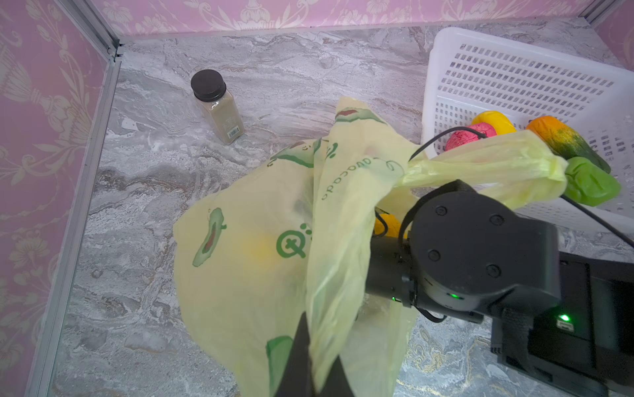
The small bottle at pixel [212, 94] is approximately 4.5 centimeters in width.
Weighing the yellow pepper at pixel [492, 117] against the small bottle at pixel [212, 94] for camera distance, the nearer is the small bottle.
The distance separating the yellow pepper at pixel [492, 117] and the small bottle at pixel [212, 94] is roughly 44.8 centimeters.
